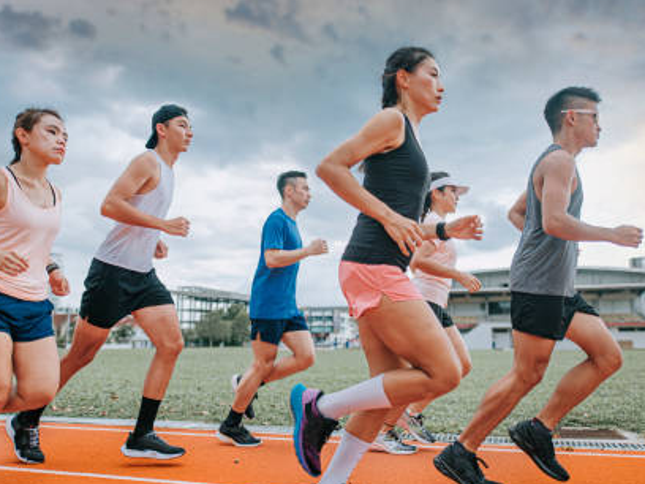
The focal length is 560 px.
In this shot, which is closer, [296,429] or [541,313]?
[296,429]

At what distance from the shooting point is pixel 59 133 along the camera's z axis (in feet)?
11.8

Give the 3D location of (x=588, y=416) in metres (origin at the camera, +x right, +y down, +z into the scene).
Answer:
(3.04, 1.99, 6.30)

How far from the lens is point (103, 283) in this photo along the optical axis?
415cm

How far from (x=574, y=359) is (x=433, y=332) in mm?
26908

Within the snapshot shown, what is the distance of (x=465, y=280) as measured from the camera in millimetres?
3819

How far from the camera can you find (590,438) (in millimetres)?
4934

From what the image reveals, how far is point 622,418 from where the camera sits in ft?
20.3

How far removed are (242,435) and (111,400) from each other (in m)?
3.95

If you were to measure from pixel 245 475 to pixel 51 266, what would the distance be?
204 cm

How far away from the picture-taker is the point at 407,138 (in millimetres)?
2826

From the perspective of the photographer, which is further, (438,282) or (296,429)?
(438,282)

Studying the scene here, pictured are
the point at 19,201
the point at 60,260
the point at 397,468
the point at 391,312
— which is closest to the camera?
the point at 391,312

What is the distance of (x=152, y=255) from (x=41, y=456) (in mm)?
1702

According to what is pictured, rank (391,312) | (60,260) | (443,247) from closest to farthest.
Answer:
(391,312) < (443,247) < (60,260)

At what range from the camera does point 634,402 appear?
297 inches

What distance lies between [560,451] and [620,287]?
65685mm

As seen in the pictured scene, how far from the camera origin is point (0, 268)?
9.58 feet

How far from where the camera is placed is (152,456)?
13.3 ft

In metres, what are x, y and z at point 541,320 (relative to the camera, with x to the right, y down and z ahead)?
(1.38, 0.50, 3.51)

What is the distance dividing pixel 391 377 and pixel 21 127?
2.80m

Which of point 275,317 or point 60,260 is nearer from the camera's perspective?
point 275,317

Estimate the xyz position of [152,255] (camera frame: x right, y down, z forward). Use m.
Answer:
(-1.35, 0.11, 4.42)
